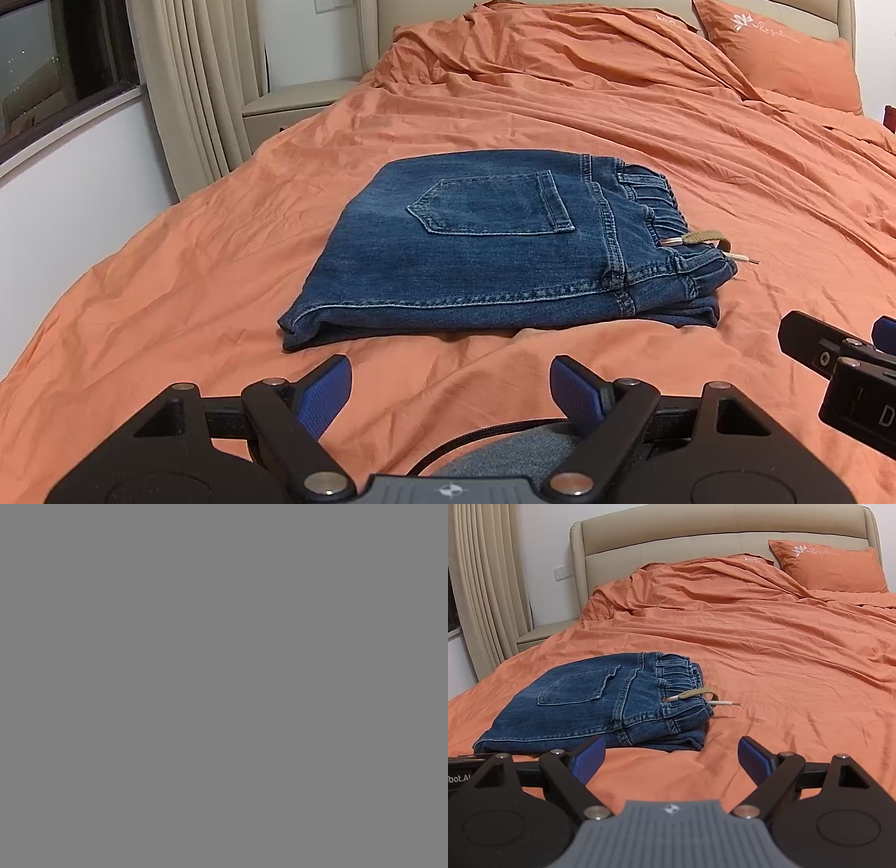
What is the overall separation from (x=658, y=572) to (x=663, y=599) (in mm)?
178

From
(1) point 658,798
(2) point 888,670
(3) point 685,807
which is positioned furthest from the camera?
(2) point 888,670

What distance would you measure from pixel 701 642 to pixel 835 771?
22.18 inches

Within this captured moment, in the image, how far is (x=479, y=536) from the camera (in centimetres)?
93.0

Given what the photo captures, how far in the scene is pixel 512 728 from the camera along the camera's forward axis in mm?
344

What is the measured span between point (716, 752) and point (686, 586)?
881 mm

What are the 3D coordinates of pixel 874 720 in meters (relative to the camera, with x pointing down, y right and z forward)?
(0.053, 0.293, 0.276)

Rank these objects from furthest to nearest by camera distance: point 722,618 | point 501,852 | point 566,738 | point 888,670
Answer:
point 722,618 > point 888,670 > point 566,738 > point 501,852

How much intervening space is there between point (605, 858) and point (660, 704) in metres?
0.309

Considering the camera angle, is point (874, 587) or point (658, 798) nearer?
point (658, 798)

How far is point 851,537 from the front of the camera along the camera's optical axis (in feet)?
3.578

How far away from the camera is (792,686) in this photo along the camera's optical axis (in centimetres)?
40.3

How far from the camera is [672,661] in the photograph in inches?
17.44

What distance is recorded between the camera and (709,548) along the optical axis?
125.3cm

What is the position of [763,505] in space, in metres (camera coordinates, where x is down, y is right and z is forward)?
(-1.046, 0.534, 1.122)

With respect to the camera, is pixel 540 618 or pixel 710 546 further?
pixel 540 618

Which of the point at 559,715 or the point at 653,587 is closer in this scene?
the point at 559,715

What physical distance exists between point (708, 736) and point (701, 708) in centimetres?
4.1

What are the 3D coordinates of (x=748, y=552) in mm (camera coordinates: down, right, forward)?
(-744, 426, 1221)

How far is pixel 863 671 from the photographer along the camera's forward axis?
387mm

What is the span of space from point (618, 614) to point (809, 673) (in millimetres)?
772

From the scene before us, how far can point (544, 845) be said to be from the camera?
4.2 centimetres

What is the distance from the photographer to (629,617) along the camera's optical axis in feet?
3.094
